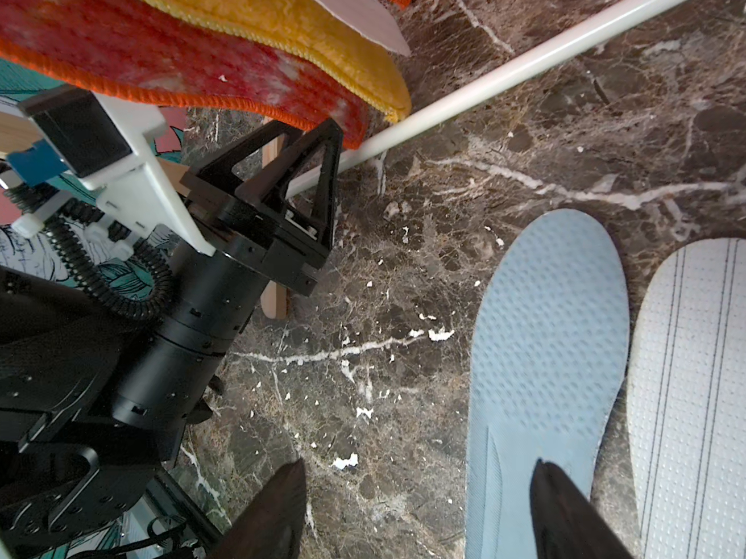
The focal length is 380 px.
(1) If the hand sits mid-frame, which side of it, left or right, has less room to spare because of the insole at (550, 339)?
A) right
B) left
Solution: A
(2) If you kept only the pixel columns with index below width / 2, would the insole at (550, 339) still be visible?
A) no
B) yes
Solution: A
